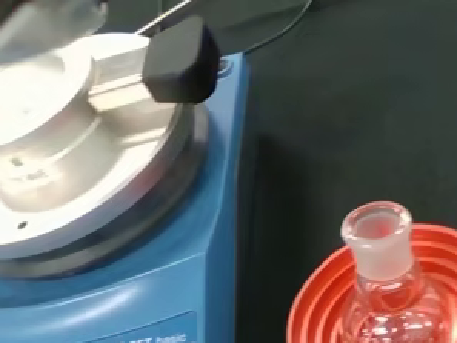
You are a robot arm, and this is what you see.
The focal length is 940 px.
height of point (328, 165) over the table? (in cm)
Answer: ~0.0 centimeters
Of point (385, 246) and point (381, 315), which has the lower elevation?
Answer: Point (381, 315)
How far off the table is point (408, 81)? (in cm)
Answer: ~0.0 centimeters
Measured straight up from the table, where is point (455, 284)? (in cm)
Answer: ~3.4 centimeters
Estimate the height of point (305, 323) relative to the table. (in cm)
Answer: ~4.3 centimeters
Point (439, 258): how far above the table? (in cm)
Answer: ~3.9 centimeters
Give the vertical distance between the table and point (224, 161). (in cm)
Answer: ~5.6 centimeters
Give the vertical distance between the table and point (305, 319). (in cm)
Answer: ~4.3 centimeters
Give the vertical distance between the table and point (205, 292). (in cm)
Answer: ~5.6 centimeters
